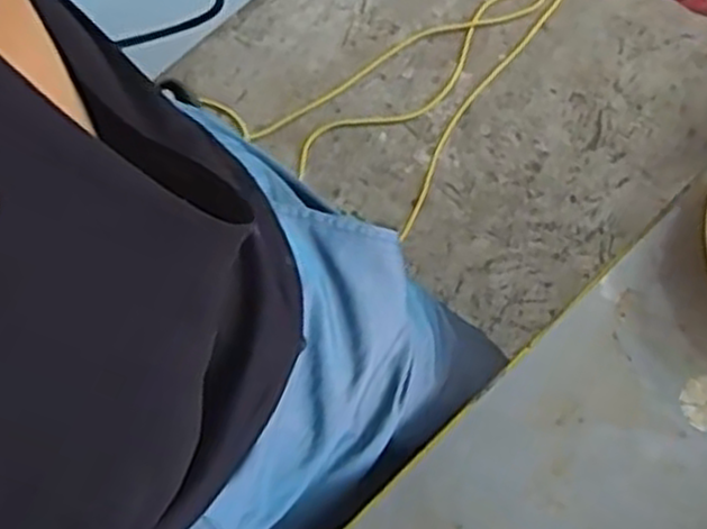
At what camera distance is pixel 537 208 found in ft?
4.320

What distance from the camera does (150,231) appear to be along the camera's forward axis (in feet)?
0.933

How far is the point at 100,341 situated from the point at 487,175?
3.607ft

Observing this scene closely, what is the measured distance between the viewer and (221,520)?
1.666 feet

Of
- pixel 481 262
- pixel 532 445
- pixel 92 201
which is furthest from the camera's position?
pixel 481 262

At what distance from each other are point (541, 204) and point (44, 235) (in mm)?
1133

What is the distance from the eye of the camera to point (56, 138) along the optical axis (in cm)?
24.3

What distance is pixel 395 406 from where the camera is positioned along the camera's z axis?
54.9 centimetres

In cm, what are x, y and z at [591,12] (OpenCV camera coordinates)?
(40.4, -42.5, 137.3)

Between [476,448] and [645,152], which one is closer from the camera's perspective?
[476,448]

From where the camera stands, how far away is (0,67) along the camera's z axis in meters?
0.225

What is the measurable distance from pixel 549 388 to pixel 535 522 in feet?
0.282

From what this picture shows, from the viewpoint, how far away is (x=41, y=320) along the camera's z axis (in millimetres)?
275

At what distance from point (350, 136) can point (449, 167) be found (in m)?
0.170

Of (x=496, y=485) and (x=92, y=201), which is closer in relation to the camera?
(x=92, y=201)

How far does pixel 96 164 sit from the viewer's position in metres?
0.257

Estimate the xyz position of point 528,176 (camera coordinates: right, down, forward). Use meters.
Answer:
(0.285, -0.141, 1.326)

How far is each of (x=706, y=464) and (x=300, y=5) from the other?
3.624 ft

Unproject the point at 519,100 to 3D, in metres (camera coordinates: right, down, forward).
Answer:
(0.275, -0.268, 1.348)

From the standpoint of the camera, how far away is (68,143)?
0.810 ft

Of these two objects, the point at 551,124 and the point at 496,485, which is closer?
the point at 496,485

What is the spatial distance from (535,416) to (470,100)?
900 mm

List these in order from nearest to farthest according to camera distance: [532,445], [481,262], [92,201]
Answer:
[92,201] < [532,445] < [481,262]
